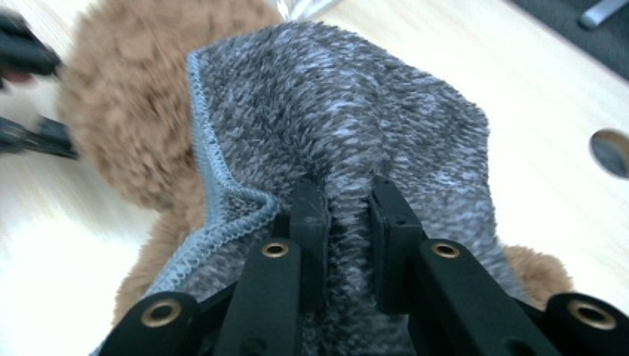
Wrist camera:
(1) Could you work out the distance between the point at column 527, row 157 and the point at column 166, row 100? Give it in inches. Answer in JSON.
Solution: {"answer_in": 11.0}
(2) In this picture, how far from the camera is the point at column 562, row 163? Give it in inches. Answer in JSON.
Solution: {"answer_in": 10.8}
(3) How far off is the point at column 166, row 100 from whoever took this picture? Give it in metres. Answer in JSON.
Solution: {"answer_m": 0.141}
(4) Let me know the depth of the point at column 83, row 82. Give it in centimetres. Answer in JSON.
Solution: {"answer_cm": 15.0}
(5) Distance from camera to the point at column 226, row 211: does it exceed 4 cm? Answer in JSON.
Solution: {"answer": true}
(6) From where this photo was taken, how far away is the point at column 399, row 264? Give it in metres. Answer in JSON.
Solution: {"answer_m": 0.077}
